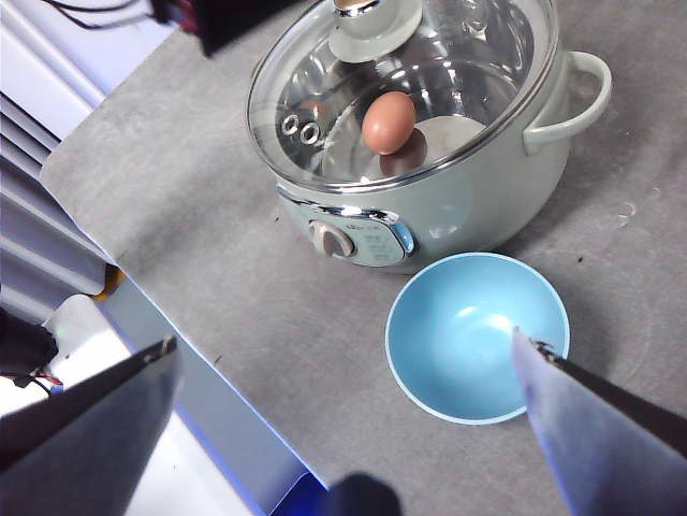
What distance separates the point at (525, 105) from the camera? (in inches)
11.7 inches
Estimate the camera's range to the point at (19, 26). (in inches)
47.1 inches
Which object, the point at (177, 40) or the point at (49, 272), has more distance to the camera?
the point at (49, 272)
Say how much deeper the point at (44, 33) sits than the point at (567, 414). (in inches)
44.6 inches
